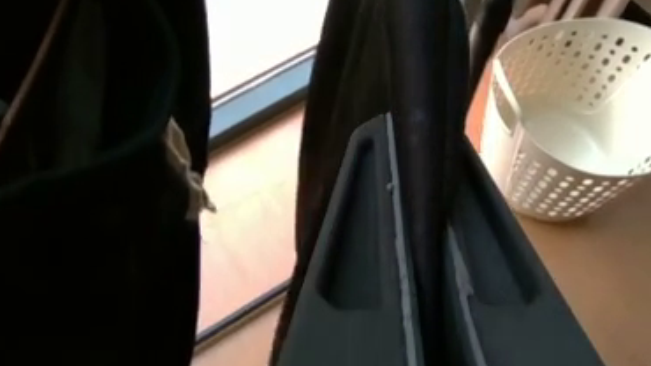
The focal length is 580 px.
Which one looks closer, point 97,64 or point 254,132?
point 97,64

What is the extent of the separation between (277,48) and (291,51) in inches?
1.46

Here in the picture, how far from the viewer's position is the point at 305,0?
135.6cm

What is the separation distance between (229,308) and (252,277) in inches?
3.14

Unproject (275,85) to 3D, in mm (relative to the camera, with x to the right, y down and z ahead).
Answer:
(-123, -244, 1410)

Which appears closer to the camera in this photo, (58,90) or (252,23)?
(58,90)

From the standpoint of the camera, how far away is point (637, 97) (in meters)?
1.208

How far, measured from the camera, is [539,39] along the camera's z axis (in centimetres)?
117.4

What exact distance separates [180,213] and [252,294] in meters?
0.855

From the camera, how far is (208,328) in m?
1.182

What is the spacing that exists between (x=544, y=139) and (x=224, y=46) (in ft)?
2.639

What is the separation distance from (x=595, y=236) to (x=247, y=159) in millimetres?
831

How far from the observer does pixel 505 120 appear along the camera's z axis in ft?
3.481

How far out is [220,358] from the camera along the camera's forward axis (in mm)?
1163

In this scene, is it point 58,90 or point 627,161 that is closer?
point 58,90

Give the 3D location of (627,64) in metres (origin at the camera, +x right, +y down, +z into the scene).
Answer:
(0.662, -0.262, 1.190)

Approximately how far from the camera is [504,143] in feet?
3.647

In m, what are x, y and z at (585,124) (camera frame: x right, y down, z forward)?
(0.636, -0.146, 1.346)

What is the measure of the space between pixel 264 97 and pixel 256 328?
1.793 feet

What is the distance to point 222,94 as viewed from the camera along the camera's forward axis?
1.393 metres

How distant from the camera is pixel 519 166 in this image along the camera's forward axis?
1105 millimetres
